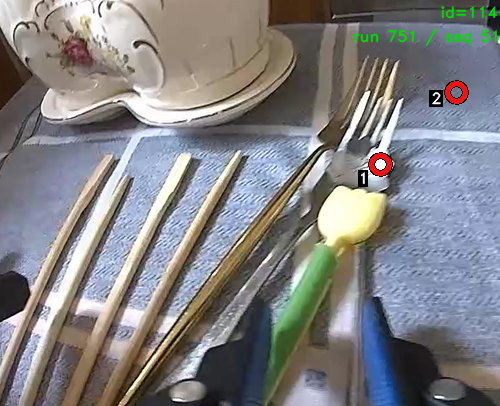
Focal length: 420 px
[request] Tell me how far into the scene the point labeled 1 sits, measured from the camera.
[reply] 17.0 centimetres
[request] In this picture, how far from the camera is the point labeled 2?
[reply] 20.5 centimetres
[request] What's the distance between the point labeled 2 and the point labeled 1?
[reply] 8.0 centimetres
